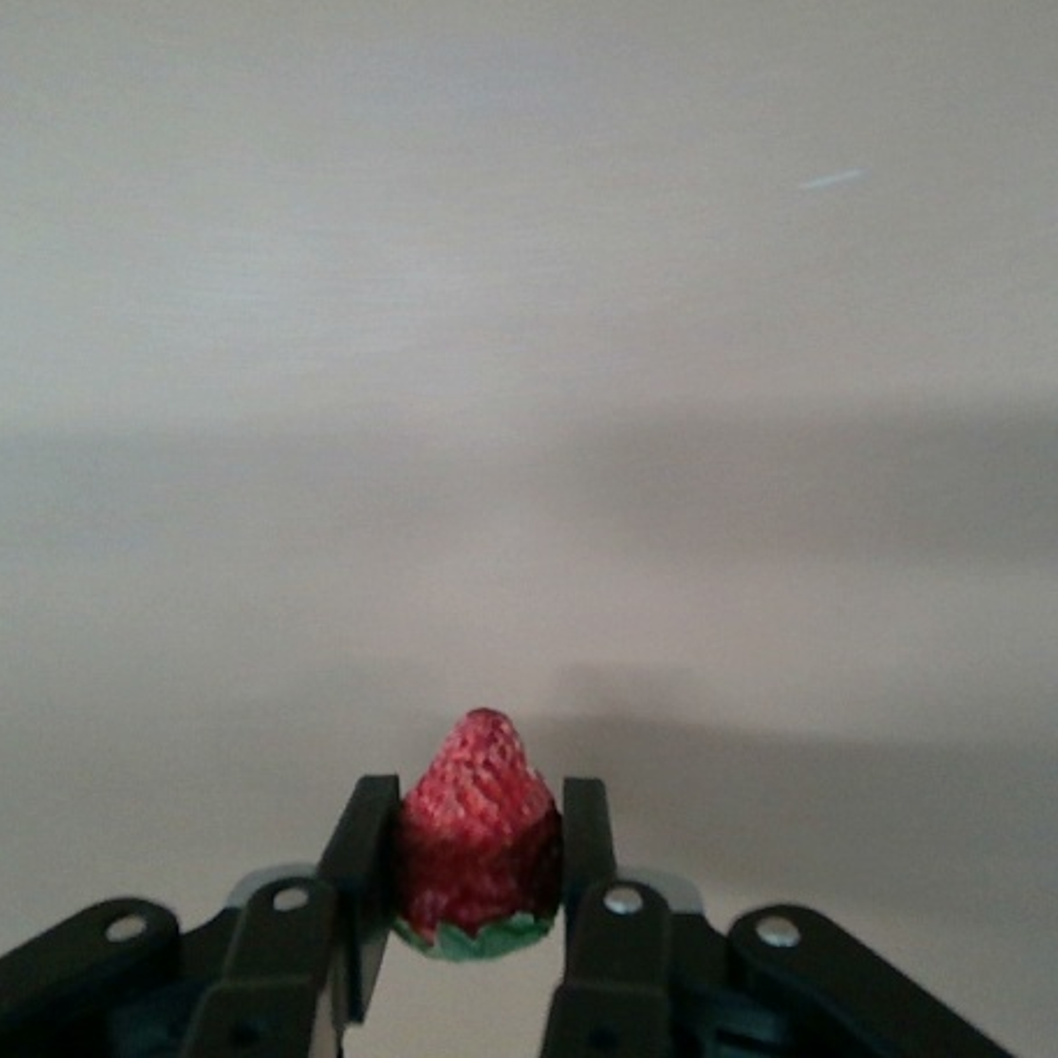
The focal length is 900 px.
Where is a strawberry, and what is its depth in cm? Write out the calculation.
Location: (479, 838)
Opposite edges: (477, 711), (477, 957)
Apparent size = 957 - 711 = 246 px
Real size ~ 3.7 cm
Distance = focal length * real size / apparent size = 900 * 3.7 / 246 = 13.5 cm
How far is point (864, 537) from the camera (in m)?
0.179
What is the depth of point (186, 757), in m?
0.218
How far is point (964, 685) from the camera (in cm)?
18.0
